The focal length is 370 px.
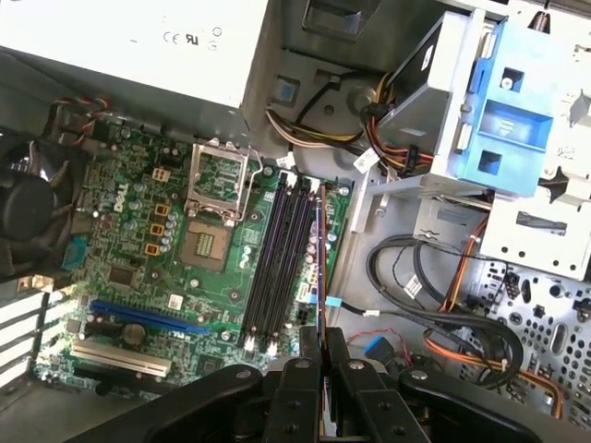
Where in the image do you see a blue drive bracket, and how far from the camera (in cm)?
(512, 119), 18.9 cm

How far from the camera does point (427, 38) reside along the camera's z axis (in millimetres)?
215

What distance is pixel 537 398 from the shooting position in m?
0.255

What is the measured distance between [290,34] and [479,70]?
16.8 centimetres

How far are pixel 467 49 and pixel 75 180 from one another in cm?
27.4

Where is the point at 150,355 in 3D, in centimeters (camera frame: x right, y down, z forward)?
(-13.5, 12.0, 33.5)

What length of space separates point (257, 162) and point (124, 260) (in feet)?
0.493

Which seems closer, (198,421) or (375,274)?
(198,421)

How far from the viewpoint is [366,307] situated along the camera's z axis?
1.162 feet

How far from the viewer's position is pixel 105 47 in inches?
7.28

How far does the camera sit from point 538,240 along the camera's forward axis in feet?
0.644

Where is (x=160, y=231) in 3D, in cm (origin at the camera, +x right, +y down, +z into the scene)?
(-12.1, 0.5, 32.4)

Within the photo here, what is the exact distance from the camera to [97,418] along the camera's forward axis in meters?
0.308

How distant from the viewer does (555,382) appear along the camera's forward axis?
245 millimetres

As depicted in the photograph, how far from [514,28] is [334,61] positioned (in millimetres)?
177

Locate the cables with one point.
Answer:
(443,314)

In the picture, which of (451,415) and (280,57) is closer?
(451,415)

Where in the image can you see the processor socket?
(204, 242)

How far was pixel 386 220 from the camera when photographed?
1.155 ft

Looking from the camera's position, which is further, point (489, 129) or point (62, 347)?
point (62, 347)
